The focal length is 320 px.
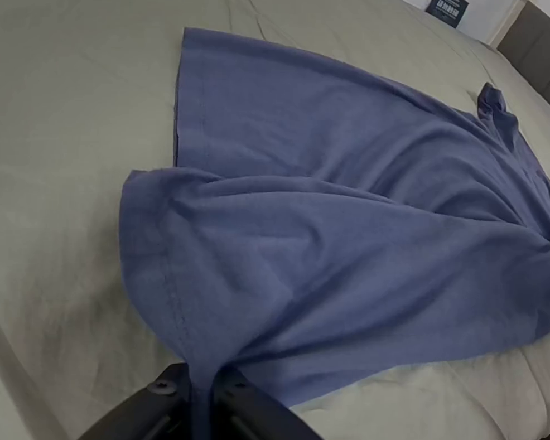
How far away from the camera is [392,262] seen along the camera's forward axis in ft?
0.621

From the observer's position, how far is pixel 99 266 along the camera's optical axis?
14.6 cm

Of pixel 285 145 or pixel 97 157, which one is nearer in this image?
pixel 97 157

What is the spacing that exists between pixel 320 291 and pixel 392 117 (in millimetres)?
210

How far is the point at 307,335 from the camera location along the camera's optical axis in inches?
5.91

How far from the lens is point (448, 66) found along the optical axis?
0.550 meters

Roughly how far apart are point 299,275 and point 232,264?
37 mm

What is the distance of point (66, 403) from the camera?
0.108 m

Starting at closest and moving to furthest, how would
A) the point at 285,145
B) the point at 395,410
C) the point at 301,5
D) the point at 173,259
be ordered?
1. the point at 173,259
2. the point at 395,410
3. the point at 285,145
4. the point at 301,5

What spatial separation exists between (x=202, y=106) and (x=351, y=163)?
119 mm

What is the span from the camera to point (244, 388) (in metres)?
0.086

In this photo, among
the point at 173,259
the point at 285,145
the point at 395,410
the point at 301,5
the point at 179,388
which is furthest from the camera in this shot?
the point at 301,5

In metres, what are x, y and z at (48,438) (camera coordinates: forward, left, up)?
(0.095, 0.097, -0.103)

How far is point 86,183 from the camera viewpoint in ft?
0.547

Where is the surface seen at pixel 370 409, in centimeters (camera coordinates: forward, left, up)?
(16.2, -6.1, -10.8)

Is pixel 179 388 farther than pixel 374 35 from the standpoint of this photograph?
No

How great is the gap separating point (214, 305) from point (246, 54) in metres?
0.242

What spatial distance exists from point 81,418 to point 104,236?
97mm

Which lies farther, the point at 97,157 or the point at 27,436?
the point at 97,157

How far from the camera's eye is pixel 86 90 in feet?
0.665

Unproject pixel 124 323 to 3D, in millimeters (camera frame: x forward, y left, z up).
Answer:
(138, 73, -52)

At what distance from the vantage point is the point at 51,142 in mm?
170

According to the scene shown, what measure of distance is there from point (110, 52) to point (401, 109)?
291mm
